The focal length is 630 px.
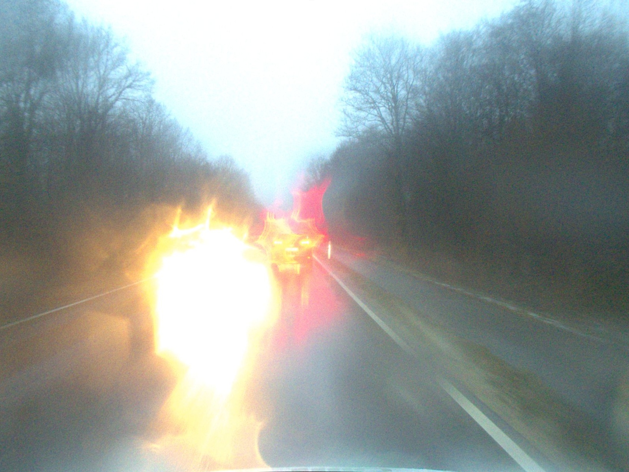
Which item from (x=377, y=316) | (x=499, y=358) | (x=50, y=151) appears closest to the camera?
(x=499, y=358)

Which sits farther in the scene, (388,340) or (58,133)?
(58,133)

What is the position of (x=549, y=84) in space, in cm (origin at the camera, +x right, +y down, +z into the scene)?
(902, -551, 2437)

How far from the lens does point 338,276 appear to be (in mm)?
22245

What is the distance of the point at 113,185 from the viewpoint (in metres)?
38.6

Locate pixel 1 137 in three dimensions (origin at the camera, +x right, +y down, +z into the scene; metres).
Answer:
(-12.42, -3.74, 25.06)

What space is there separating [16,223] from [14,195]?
8.94 m

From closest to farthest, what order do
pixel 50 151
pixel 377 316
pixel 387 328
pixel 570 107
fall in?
pixel 387 328 < pixel 377 316 < pixel 570 107 < pixel 50 151

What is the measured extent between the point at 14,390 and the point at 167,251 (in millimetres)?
47189

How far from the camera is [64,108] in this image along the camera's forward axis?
24638 mm

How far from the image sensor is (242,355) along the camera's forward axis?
7.87 m

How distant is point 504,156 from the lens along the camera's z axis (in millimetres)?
28493

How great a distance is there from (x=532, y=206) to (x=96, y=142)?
20.0 meters

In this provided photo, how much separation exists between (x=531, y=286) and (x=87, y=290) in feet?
52.3

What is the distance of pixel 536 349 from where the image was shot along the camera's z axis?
367 inches

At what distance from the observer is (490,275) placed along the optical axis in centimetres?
2835

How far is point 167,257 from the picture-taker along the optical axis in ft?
172

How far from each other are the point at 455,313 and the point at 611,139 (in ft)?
39.4

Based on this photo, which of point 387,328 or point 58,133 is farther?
point 58,133

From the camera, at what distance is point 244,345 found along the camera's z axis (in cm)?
868

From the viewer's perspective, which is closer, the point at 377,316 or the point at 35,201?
the point at 377,316

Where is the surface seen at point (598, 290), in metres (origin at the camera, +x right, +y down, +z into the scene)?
(8.37, 1.53, 18.82)

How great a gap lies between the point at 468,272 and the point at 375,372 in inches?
980
